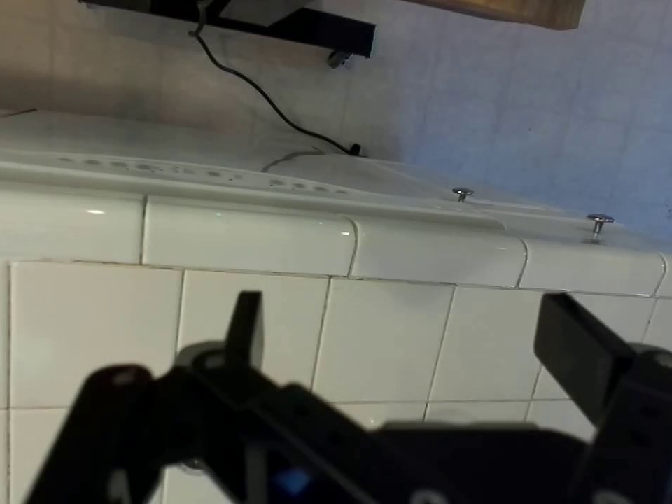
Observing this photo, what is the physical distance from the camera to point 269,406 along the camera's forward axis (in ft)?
0.302

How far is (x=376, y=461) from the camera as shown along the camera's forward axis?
0.078 meters

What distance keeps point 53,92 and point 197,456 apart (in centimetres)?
130.7

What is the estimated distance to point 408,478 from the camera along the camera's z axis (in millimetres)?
74

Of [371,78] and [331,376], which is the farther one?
[371,78]

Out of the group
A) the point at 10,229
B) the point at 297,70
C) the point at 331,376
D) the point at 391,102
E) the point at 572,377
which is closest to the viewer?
the point at 572,377

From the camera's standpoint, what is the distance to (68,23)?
1145mm

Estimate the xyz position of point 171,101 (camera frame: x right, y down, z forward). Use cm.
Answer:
(-41.2, -37.7, 126.7)

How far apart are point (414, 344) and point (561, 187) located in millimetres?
1474

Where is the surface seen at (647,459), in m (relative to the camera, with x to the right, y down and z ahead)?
(0.048, 0.032, 0.082)

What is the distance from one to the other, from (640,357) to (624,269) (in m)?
0.420

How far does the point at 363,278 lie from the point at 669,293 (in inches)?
12.65

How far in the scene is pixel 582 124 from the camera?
1.679 m

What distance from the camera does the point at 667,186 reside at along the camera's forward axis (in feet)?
6.128

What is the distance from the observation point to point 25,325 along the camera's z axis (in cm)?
33.9

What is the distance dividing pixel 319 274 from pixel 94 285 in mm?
163

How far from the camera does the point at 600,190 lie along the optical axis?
1783 mm

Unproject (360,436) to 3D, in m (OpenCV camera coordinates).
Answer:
(0.004, 0.031, 0.086)

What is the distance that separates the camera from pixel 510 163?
1639mm

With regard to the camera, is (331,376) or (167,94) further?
(167,94)

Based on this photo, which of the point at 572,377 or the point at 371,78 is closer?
the point at 572,377

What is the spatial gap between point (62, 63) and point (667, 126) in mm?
1844

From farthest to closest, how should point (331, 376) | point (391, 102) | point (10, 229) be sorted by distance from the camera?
point (391, 102), point (331, 376), point (10, 229)
